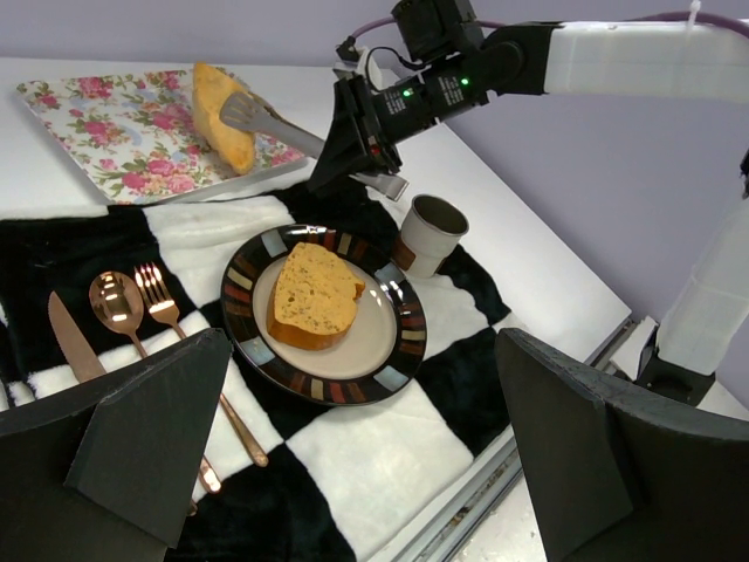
Would a hand coming straight in from the right edge of the frame pass the bread slice at [313, 307]'s horizontal position before reaching the metal cup at [433, 228]'s?
Answer: no
Would the left-right distance between the metal cup at [433, 228] and the bread slice at [313, 307] start shrinking if the metal cup at [433, 228] rolled toward the left of the picture?
Answer: yes
Is the arm more likely to bump nearby things while moving the plate at [378, 356] than while moving the bread slice at [313, 307]?
Answer: yes
